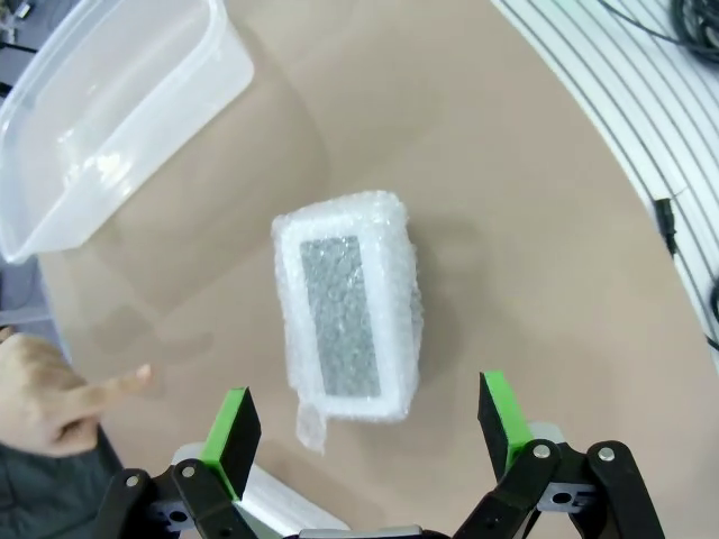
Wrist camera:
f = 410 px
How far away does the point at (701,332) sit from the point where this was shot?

The point at (701,332) sits about 10.0 inches away.

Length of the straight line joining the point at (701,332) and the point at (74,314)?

It's about 25.4 inches.

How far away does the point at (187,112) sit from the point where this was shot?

About 12.2 inches from the camera.

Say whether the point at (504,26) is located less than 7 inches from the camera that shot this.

No

